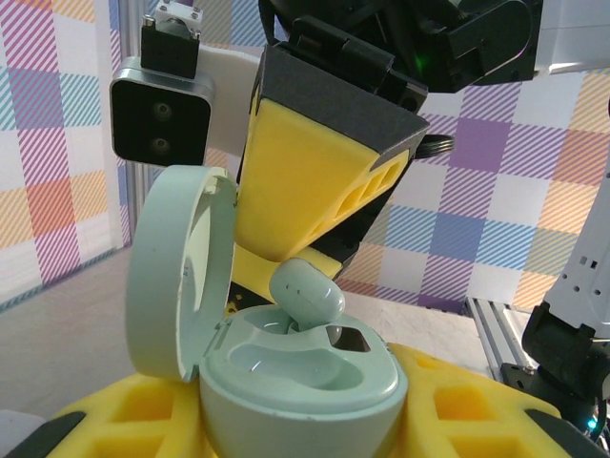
nearest to cam (the surface at (116,271)|the surface at (110,382)):
the surface at (110,382)
distance from camera to the surface at (263,77):
98 mm
camera-to-surface at (354,103) distance:
104 mm
camera range to the surface at (407,15):
207 mm
true distance the surface at (58,326) to the surface at (21,432):
198 mm
